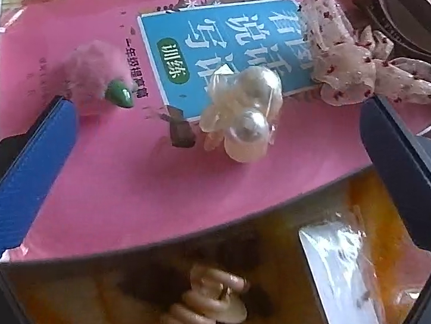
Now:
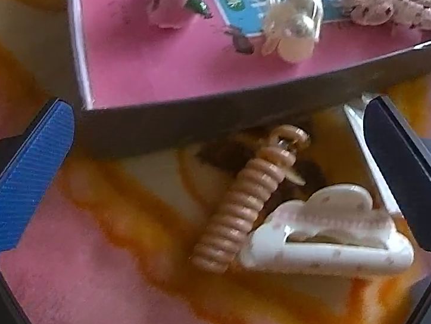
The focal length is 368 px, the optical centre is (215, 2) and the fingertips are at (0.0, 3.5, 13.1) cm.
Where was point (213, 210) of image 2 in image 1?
out of view
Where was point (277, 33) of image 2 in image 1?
[222, 128]
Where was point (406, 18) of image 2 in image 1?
[391, 89]
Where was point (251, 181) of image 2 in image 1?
out of view
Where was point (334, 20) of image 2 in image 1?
[300, 90]
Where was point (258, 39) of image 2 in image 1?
[200, 130]
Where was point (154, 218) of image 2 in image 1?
out of view
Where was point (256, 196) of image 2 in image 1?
out of view
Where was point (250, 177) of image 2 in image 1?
out of view
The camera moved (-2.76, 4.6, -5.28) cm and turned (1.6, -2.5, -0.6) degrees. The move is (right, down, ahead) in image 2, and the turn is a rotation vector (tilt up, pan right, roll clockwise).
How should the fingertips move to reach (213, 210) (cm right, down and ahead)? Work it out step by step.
In image 1: out of view, so can't triangulate
Depth by eye ≈ 14.7 cm
Right of the camera ≈ -0.1 cm
Down from the camera ≈ 9.4 cm
Offset = (right, down, depth) - fingertips = (-0.1, 9.4, 14.7) - (0.0, 3.5, 13.1) = (-0.1, 5.9, 1.6) cm
Would the fingertips close on that exact spot? no
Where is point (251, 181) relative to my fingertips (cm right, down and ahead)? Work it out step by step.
In image 1: out of view, so can't triangulate
Depth by eye ≈ 14.3 cm
Right of the camera ≈ 1.5 cm
Down from the camera ≈ 7.6 cm
Offset = (right, down, depth) - fingertips = (1.5, 7.6, 14.3) - (0.0, 3.5, 13.1) = (1.5, 4.1, 1.2) cm
Would the fingertips close on that exact spot? no
